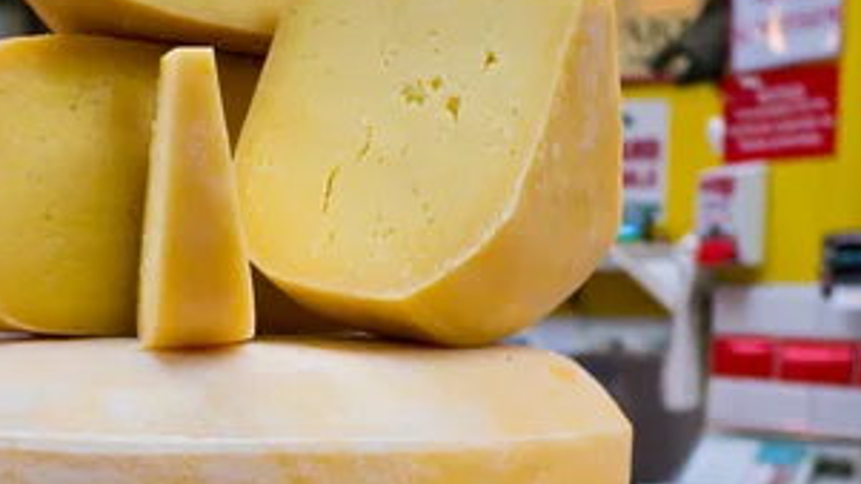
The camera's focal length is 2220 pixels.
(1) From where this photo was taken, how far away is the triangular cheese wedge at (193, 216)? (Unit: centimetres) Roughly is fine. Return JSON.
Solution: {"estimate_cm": 97}
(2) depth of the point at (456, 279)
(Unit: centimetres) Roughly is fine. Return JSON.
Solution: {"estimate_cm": 102}
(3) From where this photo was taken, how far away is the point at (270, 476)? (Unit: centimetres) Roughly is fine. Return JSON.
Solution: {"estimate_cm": 97}
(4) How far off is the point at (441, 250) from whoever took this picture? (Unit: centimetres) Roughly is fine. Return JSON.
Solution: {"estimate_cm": 103}
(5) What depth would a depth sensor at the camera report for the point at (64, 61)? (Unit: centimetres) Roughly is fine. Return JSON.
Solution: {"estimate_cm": 110}
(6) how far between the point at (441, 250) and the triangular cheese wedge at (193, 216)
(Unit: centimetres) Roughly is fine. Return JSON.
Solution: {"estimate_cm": 13}
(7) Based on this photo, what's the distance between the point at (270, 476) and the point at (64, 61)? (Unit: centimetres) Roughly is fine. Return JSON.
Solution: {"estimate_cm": 27}
